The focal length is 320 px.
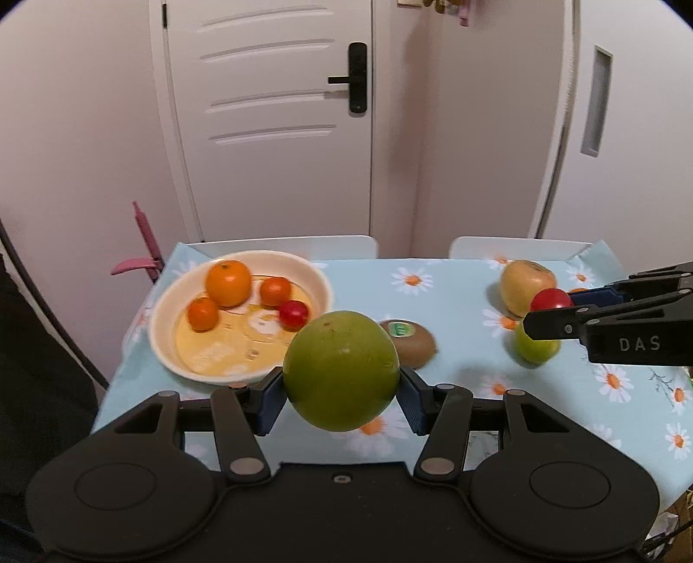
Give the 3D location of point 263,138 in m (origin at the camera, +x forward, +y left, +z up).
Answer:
(1.097, 0.301, 0.615)

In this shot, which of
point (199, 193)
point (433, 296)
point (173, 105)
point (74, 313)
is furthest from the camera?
point (199, 193)

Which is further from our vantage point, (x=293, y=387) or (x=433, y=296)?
(x=433, y=296)

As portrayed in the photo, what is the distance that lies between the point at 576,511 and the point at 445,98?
103.6 centimetres

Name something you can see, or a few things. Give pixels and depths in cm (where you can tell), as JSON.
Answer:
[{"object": "big round green apple", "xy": [341, 370], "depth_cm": 11.7}, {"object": "smaller green apple", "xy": [535, 347]}, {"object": "cream oval ceramic bowl", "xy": [318, 277], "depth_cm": 35.6}]

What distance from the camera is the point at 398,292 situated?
1.264 feet

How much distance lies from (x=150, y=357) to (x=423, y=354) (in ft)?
0.91

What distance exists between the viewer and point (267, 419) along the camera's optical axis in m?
0.11

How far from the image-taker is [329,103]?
1.02 meters

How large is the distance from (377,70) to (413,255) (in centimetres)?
80.9

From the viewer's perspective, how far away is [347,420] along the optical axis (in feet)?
0.40

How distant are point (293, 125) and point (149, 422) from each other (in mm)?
1210

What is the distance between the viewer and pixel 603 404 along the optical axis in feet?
0.80

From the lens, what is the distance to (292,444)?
0.24 meters

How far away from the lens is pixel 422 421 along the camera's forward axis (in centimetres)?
10.1

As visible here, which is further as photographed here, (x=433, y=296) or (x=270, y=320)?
(x=433, y=296)

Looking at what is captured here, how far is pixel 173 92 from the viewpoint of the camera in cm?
92.6

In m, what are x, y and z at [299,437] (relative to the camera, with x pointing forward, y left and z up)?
(0.248, 0.036, -0.114)
